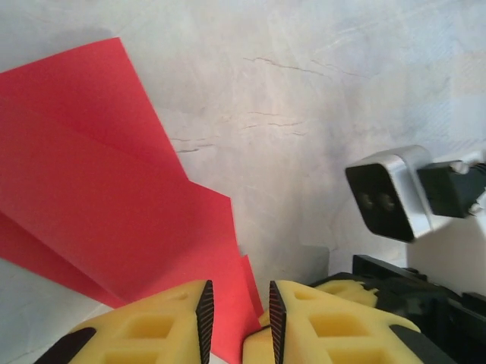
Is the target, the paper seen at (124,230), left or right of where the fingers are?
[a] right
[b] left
b
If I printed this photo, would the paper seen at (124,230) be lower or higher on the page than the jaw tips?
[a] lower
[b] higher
b
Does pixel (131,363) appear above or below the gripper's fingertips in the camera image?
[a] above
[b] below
b
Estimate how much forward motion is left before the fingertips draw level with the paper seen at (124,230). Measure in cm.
1.8 centimeters
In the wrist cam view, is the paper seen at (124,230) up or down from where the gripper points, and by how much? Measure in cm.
up 1.2 centimeters
